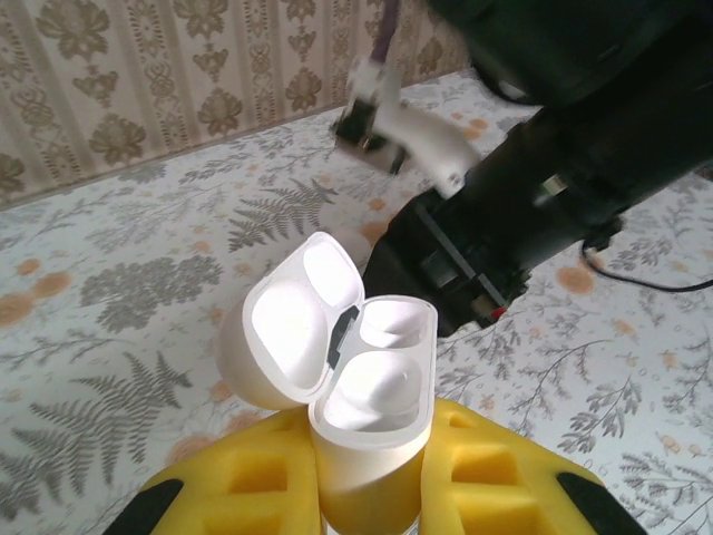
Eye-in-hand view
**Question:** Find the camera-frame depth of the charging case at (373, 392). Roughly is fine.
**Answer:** 8 cm

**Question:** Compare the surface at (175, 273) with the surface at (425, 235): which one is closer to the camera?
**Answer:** the surface at (425, 235)

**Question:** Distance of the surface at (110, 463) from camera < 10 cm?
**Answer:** no

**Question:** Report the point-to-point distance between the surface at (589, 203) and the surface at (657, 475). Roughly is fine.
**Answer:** 28 cm

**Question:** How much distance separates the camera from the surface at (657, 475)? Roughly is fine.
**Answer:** 33 cm

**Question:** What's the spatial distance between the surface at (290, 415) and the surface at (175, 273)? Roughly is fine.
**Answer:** 40 cm

